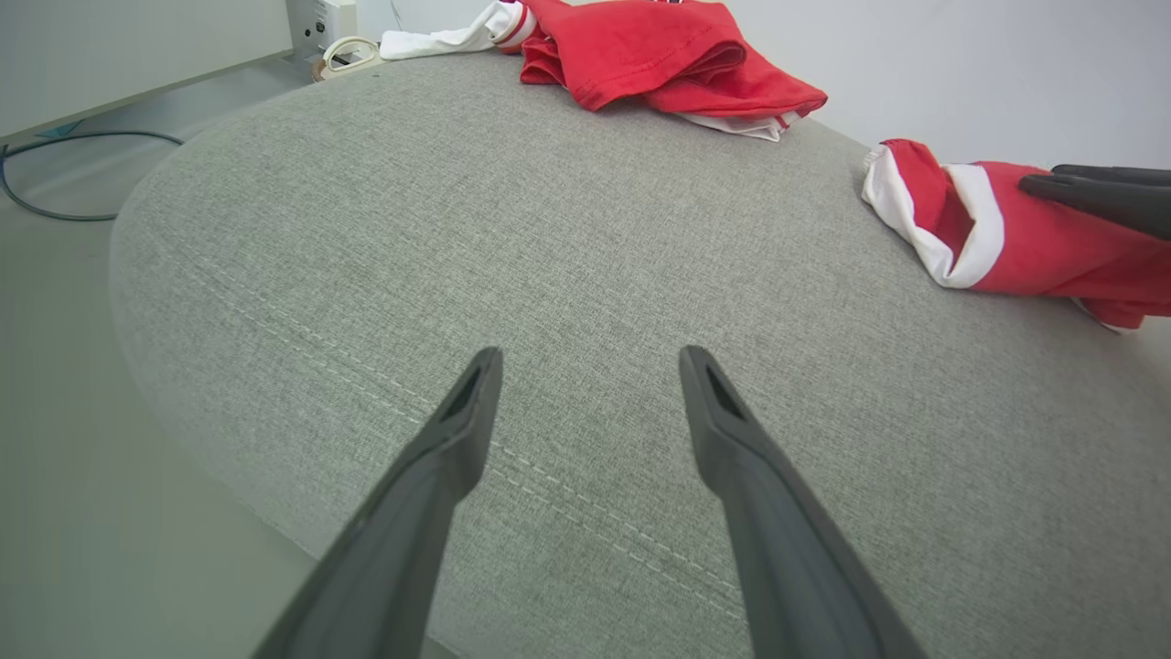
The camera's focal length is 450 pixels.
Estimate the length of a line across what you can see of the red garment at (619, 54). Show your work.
Physical size ≈ 16.5 cm
Endpoints: (523, 50), (767, 62)
Size in the image = √((767 − 523)² + (62 − 50)²) = 244 px
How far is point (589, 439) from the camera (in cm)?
15.8
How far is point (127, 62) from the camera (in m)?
0.54
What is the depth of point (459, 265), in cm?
18.7
